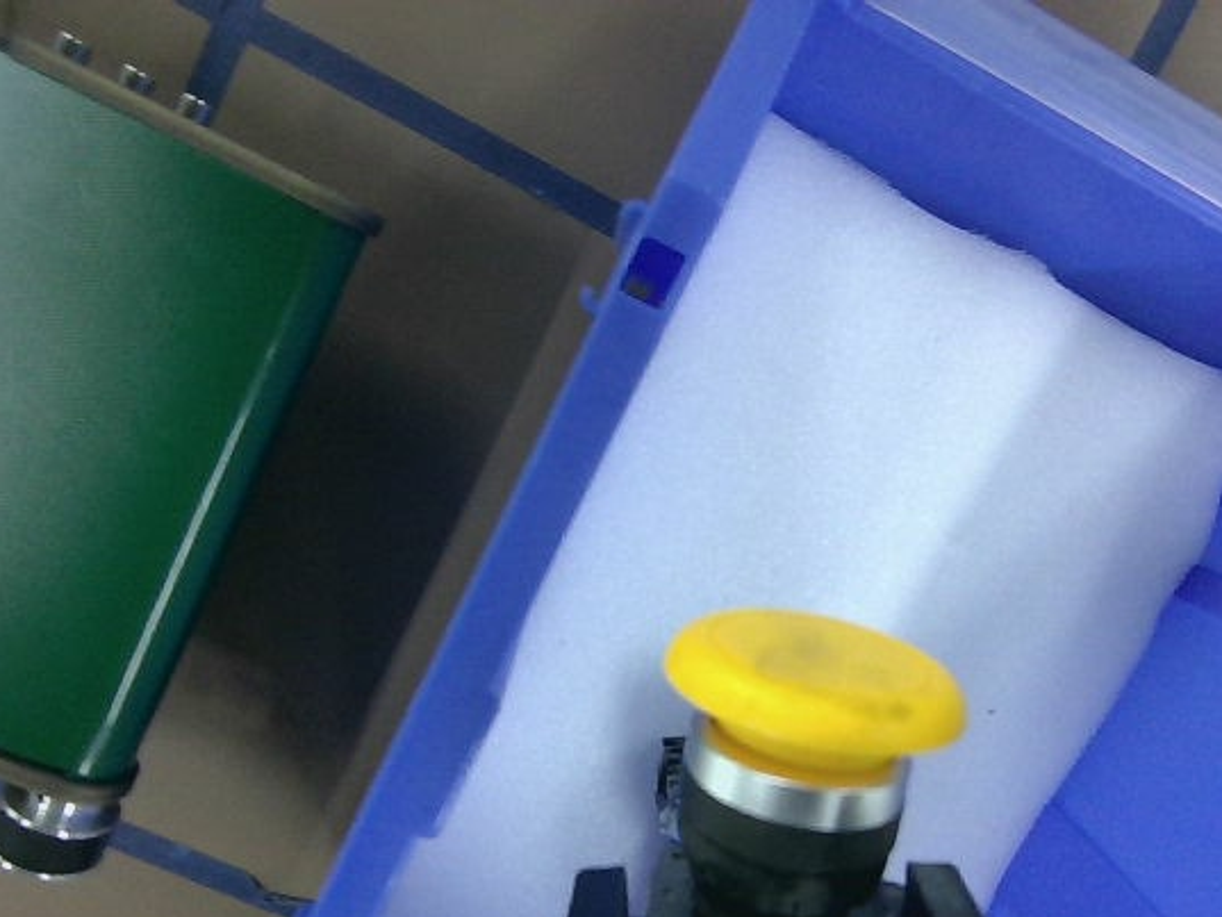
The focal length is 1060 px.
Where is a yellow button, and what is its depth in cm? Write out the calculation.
Position in the image: (827, 695)
Endpoints: (665, 664), (964, 723)
Apparent span = √((964 − 665)² + (723 − 664)²) = 305 px
Real span ≈ 4.3 cm
Depth = focal length × real span ÷ apparent span = 1060 × 4.3 ÷ 305 = 14.9 cm
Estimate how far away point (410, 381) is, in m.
0.31
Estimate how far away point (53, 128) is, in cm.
22.8
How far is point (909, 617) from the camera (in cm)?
31.1
